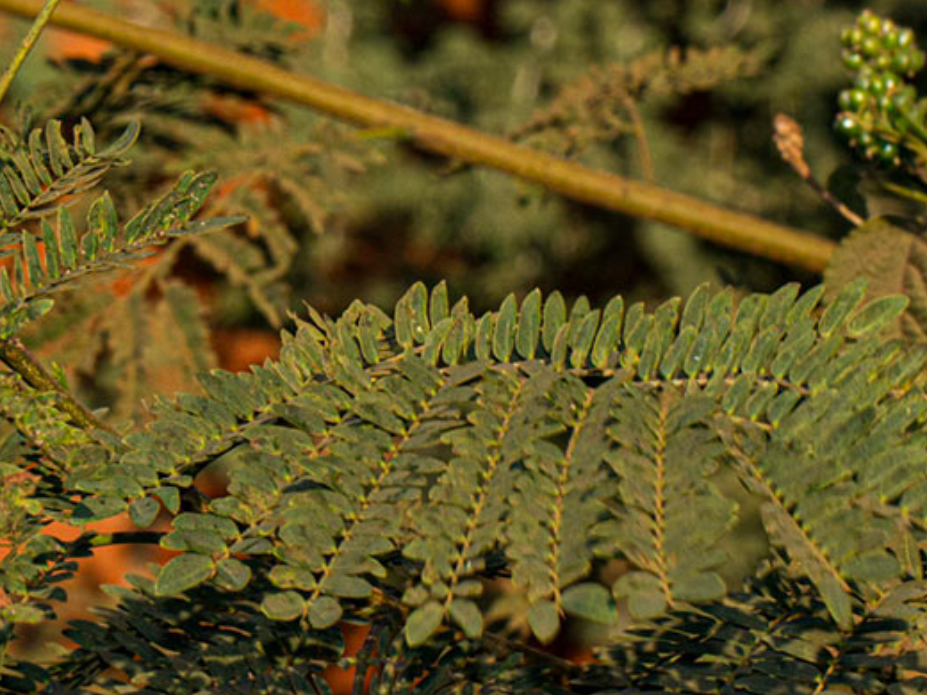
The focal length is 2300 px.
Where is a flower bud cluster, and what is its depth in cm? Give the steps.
Pixel: (876, 86)
Edges: (872, 161), (881, 16)
Apparent size = √((881 − 872)² + (161 − 16)²) = 145 px
True size ≈ 2.8 cm
Depth = focal length × true size ÷ apparent size = 2300 × 2.8 ÷ 145 = 44.4 cm
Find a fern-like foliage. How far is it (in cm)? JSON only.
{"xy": [573, 458], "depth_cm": 33.8}
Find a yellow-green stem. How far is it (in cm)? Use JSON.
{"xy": [391, 122], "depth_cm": 49.8}
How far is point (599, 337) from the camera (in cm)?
36.4
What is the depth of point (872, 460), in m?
0.343
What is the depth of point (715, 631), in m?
0.362
